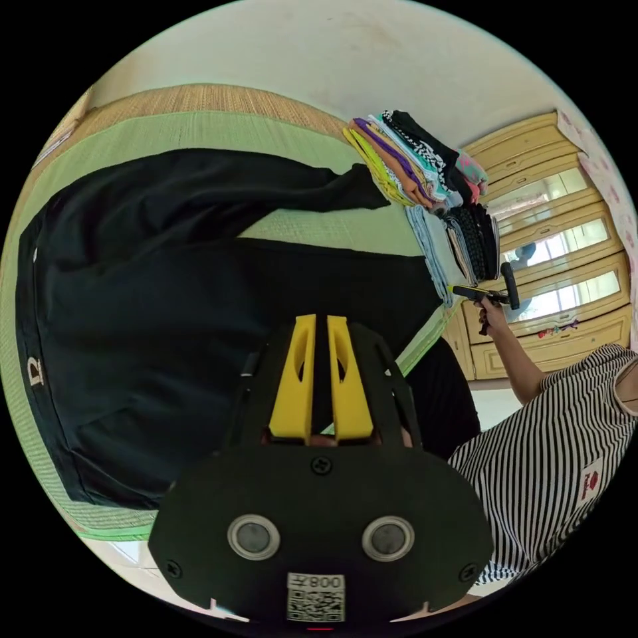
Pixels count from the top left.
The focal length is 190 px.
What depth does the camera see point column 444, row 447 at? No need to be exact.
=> 0.37 meters.
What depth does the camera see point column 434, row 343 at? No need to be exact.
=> 0.56 meters.
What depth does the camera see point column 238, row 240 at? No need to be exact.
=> 0.27 meters.
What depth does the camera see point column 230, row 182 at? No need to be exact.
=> 0.27 meters.
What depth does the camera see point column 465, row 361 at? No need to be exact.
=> 1.72 meters.
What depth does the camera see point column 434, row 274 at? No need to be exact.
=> 0.71 meters.
